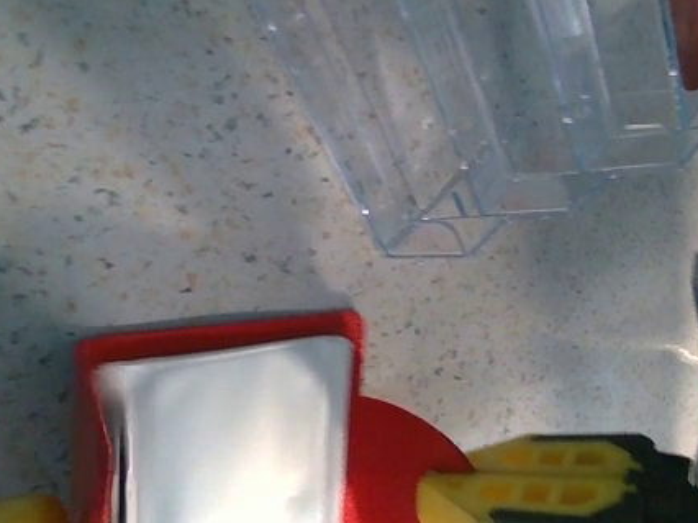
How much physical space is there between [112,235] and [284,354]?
0.056m

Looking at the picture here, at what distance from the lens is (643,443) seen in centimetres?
18.4

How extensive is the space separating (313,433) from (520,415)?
122 mm

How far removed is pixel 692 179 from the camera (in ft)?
1.199

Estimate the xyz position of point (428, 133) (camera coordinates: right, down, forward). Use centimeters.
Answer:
(2.7, -4.3, 21.8)

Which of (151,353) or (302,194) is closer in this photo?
(151,353)

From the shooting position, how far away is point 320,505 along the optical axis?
0.633 ft

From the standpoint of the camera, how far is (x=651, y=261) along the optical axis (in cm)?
34.3

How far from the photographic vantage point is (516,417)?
0.893ft

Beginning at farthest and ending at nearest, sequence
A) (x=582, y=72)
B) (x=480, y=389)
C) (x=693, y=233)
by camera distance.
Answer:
(x=693, y=233)
(x=582, y=72)
(x=480, y=389)

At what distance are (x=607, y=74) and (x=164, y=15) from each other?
212mm

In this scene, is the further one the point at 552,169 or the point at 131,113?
the point at 552,169

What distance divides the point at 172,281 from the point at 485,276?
12.9 cm

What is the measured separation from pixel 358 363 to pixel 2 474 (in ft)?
0.335

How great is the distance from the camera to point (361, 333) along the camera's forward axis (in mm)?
205

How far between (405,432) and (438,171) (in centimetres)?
8.9

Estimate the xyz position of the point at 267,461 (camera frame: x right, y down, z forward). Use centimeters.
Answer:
(-2.3, 5.6, 17.7)

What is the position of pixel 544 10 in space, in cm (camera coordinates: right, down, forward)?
(7.7, -9.9, 25.4)

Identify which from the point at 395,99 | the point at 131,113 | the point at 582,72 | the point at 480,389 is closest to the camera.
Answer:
the point at 131,113

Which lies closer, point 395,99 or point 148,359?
point 148,359

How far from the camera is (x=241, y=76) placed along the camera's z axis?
17.0 centimetres

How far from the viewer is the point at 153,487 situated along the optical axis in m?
0.153

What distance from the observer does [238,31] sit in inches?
6.63
